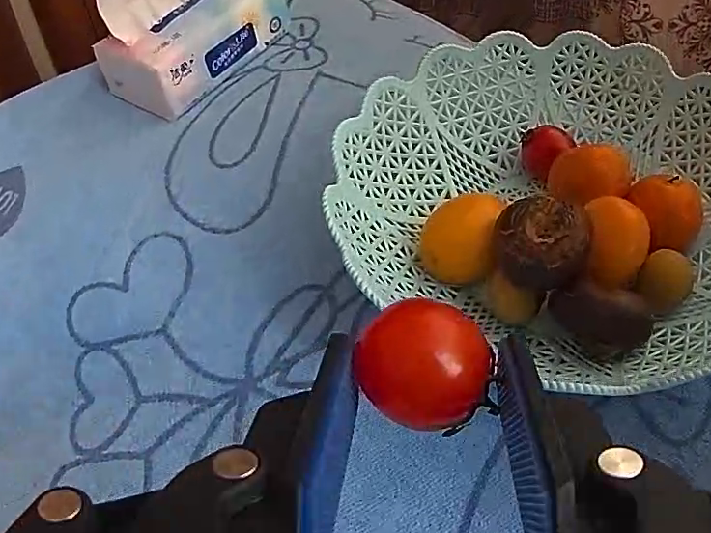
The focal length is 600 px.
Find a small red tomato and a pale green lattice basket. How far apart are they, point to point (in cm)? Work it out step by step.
Small red tomato: at (419, 361), depth ≈ 11.0 cm
Pale green lattice basket: at (440, 134), depth ≈ 31.0 cm
Difference in the image plane ≈ 6.5 cm
Depth difference = 31.0 − 11.0 = 20.0 cm
Total distance = √(difference in the image plane² + depth difference²) = √(6.5² + 20.0²) = 21.0 cm
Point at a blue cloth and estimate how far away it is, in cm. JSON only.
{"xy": [81, 287], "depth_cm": 27.3}
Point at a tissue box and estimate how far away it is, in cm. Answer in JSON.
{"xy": [167, 60], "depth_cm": 35.6}
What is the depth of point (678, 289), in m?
0.237
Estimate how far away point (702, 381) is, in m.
0.219
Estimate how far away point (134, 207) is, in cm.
31.6
